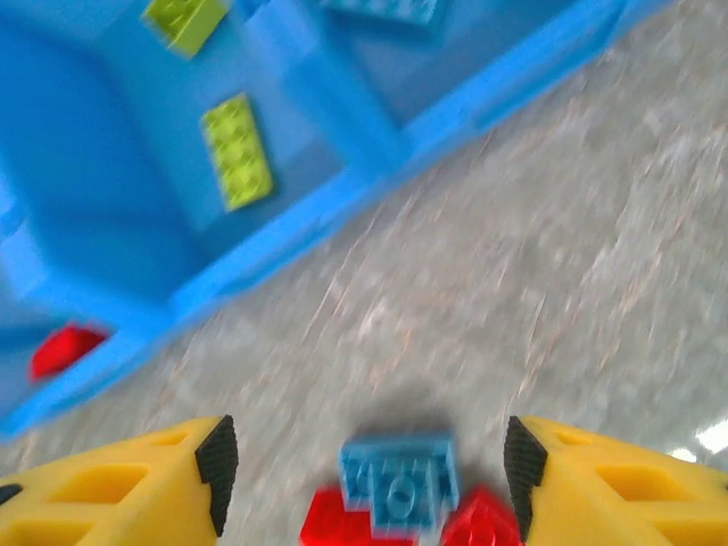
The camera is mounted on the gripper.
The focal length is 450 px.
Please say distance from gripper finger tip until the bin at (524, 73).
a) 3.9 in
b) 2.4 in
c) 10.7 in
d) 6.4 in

d

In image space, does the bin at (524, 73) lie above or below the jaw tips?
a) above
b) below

a

